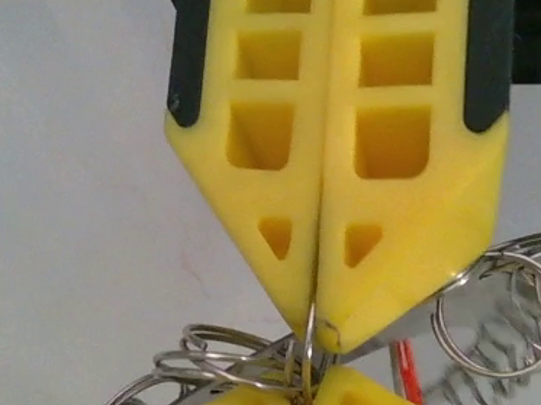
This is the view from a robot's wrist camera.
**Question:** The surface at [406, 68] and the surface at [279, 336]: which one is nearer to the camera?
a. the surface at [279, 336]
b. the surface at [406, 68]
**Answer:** b. the surface at [406, 68]

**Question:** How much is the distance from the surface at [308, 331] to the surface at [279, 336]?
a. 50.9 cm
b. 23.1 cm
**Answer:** b. 23.1 cm

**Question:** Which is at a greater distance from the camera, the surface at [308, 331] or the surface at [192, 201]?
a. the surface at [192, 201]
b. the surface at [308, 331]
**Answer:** a. the surface at [192, 201]

